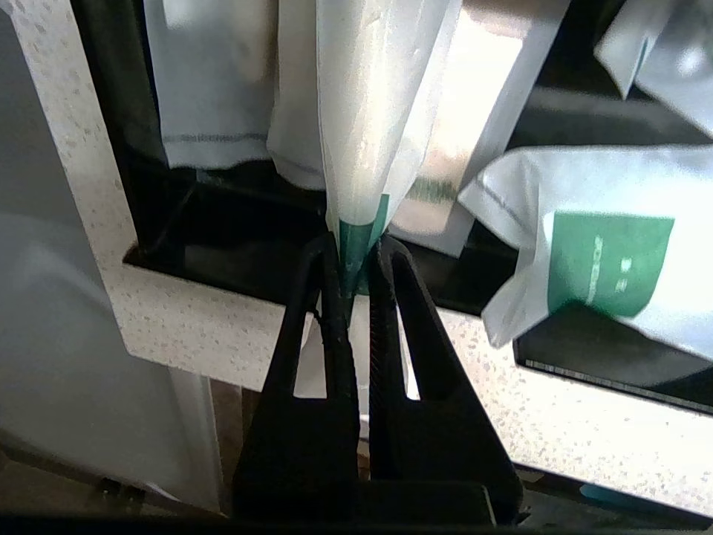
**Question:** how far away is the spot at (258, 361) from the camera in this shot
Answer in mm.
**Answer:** 282

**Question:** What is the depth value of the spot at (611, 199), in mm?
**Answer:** 120

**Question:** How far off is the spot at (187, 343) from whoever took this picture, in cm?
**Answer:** 28.3

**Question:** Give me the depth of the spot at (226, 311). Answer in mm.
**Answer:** 251

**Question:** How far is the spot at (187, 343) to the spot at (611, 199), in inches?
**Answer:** 9.3

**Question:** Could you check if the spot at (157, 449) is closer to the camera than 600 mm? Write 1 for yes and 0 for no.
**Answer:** 0

